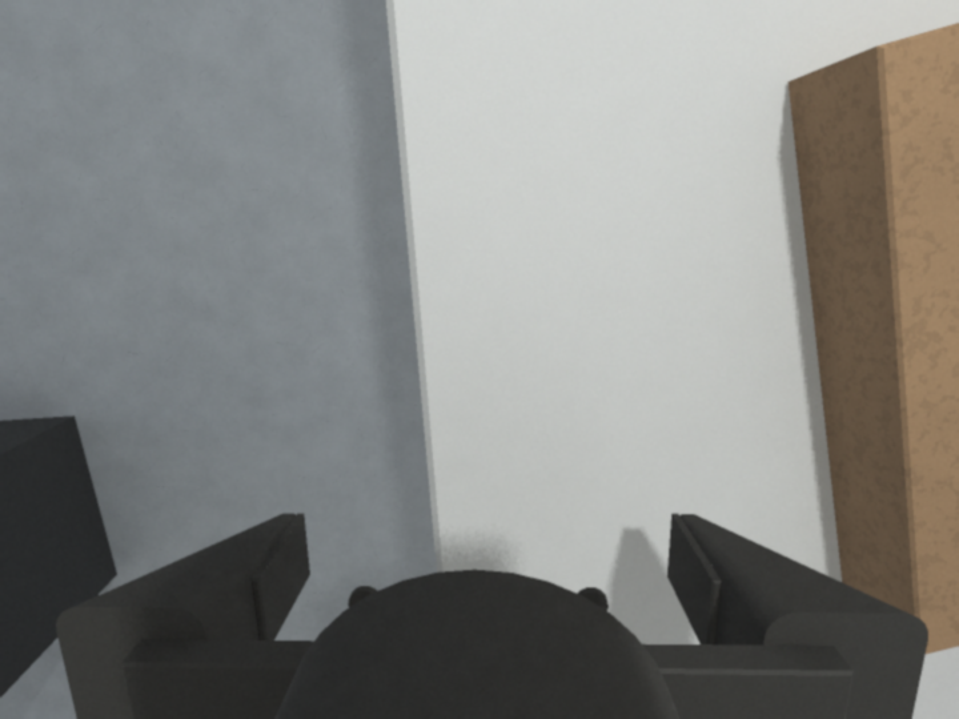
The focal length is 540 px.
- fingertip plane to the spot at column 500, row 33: 23 mm
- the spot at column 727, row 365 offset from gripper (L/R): 67 mm right
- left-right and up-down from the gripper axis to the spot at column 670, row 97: 44 mm right, then 106 mm up
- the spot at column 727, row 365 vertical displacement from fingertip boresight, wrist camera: 38 mm up
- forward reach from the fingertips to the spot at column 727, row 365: 30 mm
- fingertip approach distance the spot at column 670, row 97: 27 mm
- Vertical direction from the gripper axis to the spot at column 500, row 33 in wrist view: Up
